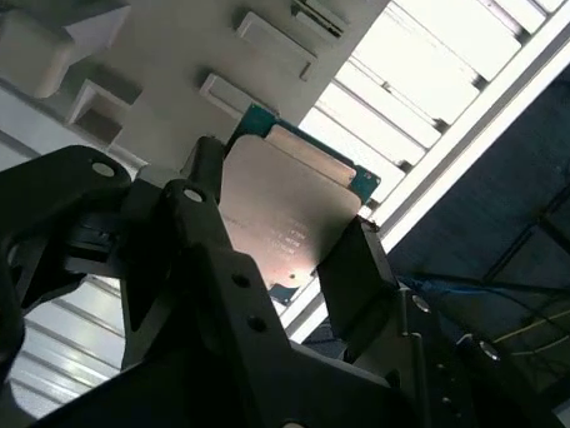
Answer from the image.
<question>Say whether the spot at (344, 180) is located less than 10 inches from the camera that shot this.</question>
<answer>Yes</answer>
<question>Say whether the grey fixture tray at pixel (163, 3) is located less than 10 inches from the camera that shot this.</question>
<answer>No</answer>
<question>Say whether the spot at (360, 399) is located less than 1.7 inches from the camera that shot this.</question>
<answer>No</answer>
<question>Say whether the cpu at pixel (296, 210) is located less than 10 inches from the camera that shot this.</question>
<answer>Yes</answer>
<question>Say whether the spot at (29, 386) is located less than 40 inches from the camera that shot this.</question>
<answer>Yes</answer>
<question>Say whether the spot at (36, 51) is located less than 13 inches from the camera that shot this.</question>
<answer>Yes</answer>
